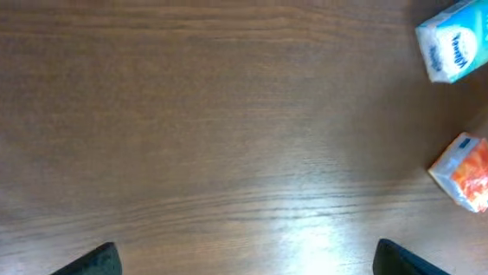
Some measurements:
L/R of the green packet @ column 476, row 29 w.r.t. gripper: Right.
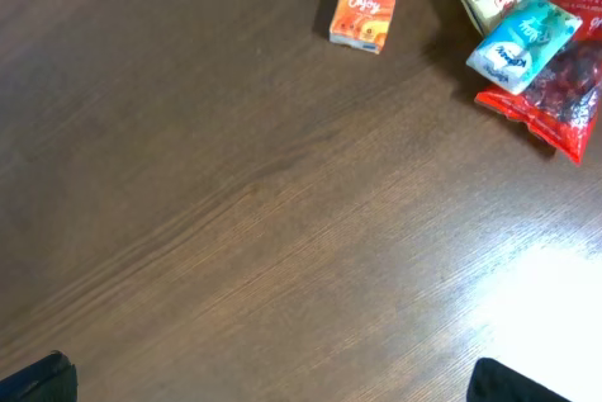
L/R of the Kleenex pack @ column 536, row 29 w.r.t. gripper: Right.
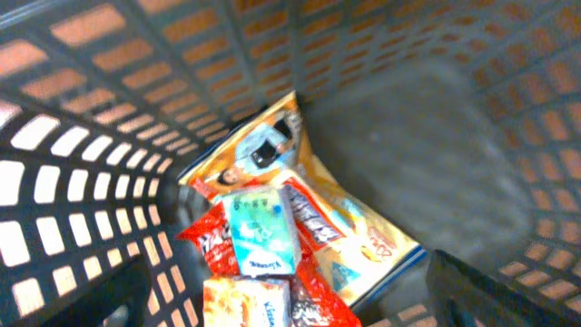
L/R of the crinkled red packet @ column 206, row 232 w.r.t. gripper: Left.
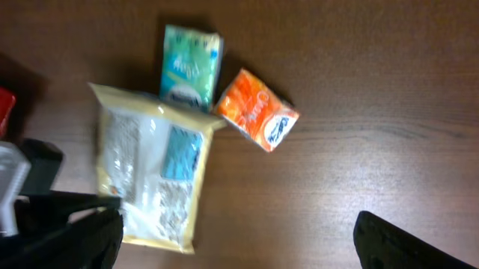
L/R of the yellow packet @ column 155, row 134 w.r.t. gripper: Left.
